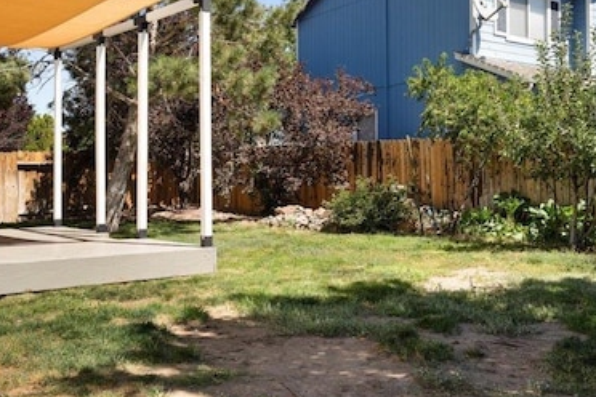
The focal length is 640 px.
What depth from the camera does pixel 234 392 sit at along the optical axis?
138 inches

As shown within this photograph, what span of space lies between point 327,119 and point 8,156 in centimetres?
700

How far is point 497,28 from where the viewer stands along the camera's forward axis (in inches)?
615

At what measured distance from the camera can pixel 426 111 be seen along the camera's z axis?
10872 mm

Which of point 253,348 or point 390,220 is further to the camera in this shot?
point 390,220

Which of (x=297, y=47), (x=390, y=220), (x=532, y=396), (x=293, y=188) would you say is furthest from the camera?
(x=297, y=47)

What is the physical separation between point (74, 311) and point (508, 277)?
4.21 m

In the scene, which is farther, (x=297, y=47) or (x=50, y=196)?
(x=297, y=47)

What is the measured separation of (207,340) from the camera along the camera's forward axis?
179 inches

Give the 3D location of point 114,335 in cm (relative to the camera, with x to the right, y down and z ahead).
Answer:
(-126, 95, 458)

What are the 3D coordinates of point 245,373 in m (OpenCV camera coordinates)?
(-0.30, 1.02, 3.82)

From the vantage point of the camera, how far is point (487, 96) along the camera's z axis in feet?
32.0

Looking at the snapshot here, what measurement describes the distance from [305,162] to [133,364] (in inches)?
401

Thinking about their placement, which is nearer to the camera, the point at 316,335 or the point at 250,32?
the point at 316,335

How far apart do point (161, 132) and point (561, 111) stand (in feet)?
29.8

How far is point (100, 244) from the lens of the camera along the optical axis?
7.87 meters

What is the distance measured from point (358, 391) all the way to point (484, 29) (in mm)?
13676

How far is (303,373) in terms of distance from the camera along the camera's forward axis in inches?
150

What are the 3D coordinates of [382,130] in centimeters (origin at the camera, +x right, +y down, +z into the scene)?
(234, -189, 1755)

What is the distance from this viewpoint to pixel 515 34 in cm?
1611

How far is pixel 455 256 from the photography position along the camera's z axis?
8.19 meters

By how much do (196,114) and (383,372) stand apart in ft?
37.5

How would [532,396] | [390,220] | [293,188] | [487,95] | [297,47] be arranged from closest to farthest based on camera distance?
[532,396] < [487,95] < [390,220] < [293,188] < [297,47]
